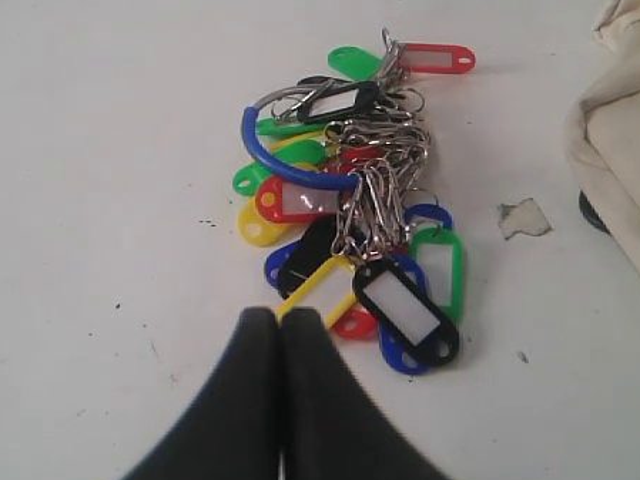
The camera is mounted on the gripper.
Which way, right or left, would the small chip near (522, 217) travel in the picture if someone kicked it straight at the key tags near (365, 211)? left
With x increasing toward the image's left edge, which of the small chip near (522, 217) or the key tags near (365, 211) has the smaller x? the small chip
